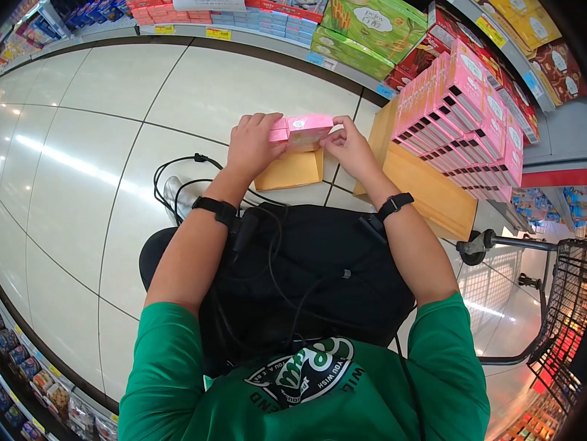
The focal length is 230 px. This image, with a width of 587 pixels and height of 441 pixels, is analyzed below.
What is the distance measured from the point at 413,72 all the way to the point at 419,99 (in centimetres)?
10.9

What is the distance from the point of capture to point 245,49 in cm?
52.7

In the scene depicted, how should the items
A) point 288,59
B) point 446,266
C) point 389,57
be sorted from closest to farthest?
point 446,266 → point 389,57 → point 288,59

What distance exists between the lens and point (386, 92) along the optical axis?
19.43 inches

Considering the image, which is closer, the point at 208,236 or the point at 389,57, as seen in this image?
the point at 208,236

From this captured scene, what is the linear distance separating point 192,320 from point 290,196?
37.8 centimetres

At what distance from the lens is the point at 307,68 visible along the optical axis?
553 millimetres

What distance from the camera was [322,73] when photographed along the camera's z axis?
56.0 centimetres

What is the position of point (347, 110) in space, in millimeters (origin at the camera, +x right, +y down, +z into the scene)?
(163, -322, 596)

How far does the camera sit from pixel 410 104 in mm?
395

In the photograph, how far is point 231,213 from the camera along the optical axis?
0.353 meters

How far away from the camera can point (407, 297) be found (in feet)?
1.344

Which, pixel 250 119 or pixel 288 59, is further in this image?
pixel 288 59

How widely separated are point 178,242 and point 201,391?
8.40 inches

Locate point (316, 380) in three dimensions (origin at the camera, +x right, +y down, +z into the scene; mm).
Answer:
(36, 227, 262)

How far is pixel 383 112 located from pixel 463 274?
0.636m

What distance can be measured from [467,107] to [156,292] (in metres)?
0.551

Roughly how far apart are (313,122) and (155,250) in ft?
1.225

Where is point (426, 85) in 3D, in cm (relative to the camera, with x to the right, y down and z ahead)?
(26.8, -26.9, 33.0)

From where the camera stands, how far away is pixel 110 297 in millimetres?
548

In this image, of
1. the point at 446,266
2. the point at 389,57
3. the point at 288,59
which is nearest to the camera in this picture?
the point at 446,266

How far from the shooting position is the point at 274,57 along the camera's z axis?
53.7cm

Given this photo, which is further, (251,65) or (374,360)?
(251,65)
